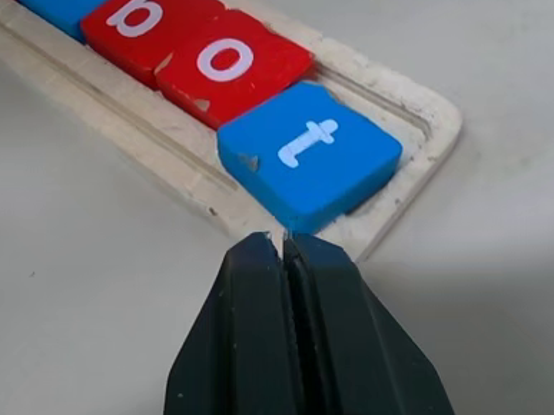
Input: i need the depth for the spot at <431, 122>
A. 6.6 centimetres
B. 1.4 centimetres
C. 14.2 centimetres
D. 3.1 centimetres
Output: C.
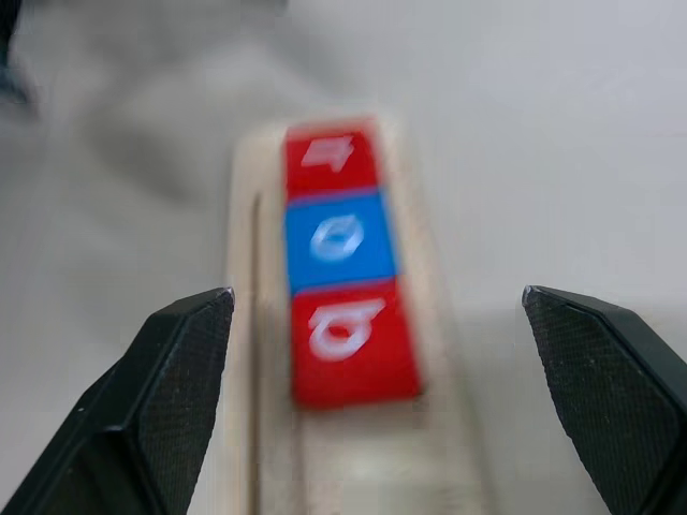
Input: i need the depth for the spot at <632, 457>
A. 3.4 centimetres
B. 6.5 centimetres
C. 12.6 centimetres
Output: B.
